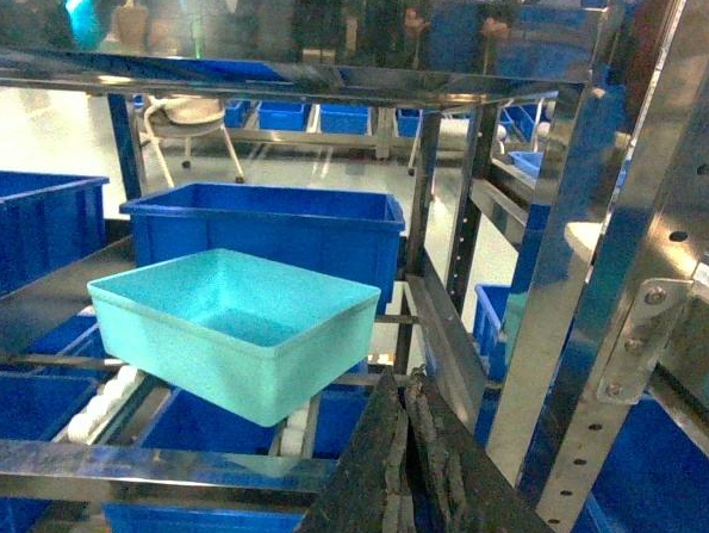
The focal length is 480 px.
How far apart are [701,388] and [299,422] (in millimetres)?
399

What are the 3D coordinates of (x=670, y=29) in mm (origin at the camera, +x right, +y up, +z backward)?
(172, 130, -262)

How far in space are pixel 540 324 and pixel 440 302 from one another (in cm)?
48.5

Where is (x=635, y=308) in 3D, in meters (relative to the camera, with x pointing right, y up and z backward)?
(0.214, -0.032, -0.364)

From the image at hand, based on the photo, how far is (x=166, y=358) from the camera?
1.924 feet

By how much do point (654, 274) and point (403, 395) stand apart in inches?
13.28

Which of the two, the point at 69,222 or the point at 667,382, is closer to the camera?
the point at 667,382

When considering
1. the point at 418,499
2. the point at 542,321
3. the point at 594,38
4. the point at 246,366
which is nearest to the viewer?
the point at 418,499

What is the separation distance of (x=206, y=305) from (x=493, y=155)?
0.68m

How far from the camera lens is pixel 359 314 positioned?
2.164ft

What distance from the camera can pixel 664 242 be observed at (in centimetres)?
33.5

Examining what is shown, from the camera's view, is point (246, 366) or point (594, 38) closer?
point (594, 38)

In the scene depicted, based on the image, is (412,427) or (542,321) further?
(542,321)

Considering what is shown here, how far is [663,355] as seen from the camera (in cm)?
39.0

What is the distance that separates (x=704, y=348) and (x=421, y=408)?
1.204ft

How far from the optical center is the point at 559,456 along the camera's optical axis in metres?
0.46

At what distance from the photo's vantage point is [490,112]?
3.365ft

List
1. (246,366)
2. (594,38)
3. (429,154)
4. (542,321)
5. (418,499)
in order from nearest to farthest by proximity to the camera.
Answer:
1. (418,499)
2. (594,38)
3. (542,321)
4. (246,366)
5. (429,154)

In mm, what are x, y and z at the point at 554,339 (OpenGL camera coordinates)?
(148, -54, -354)

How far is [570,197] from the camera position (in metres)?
0.30

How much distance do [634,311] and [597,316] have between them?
0.03 m

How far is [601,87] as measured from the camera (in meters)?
0.27

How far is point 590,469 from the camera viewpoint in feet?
1.53
